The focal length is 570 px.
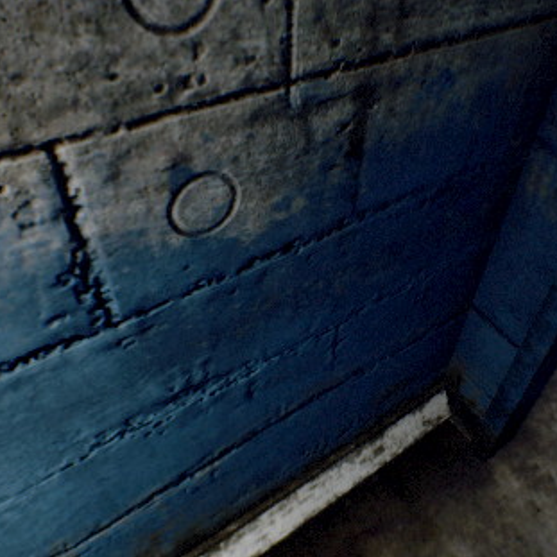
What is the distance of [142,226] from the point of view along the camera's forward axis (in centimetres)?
90

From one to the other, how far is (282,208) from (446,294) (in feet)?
2.74

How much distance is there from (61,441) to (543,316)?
4.06 ft

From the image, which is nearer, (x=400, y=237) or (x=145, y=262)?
(x=145, y=262)

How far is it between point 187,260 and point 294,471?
1116mm

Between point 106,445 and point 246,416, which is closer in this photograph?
point 106,445

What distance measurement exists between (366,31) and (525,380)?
1269mm

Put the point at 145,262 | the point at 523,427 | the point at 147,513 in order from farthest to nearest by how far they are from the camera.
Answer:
the point at 523,427
the point at 147,513
the point at 145,262

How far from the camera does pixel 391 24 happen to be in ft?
2.96

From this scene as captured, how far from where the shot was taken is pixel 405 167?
1.16m

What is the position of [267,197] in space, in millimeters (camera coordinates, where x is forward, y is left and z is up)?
(999, 10, 135)

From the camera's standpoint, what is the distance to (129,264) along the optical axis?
3.05ft

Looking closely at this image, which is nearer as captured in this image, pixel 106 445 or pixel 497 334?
pixel 106 445

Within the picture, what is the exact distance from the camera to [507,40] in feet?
3.55

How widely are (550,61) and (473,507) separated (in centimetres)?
155

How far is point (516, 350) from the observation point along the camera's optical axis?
174 cm

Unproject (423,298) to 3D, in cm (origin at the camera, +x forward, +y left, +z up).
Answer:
(160, -42, -6)

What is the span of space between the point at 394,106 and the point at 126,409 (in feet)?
2.49

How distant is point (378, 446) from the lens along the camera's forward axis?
207cm

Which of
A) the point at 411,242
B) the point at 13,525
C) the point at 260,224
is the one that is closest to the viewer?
the point at 260,224

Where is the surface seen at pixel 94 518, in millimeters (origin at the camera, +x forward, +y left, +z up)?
(1339, 392, -533)

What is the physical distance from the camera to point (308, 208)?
108cm

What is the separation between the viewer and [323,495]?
1976 millimetres
